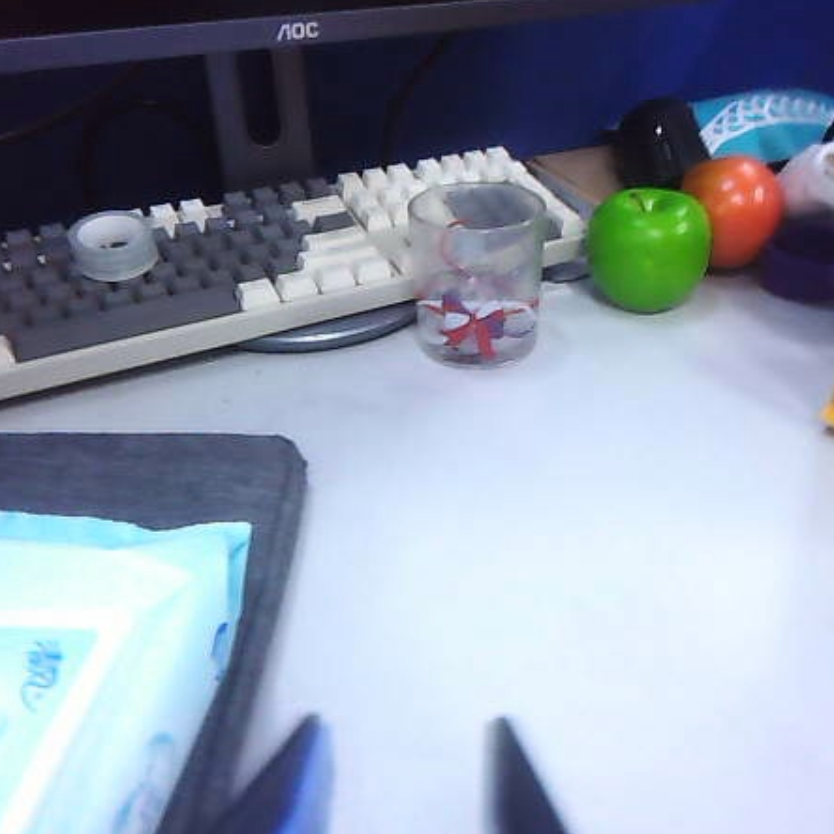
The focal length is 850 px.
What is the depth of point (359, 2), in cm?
49.0
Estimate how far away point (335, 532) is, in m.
0.387
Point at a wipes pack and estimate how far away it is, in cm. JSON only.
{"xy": [25, 669], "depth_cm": 24.1}
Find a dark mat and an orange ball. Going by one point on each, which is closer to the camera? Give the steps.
Dark mat: at (100, 481), depth ≈ 37.9 cm
Orange ball: at (737, 207), depth ≈ 57.1 cm
Comparison: 37.9 < 57.1
Closer: dark mat
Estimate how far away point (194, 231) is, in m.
0.545
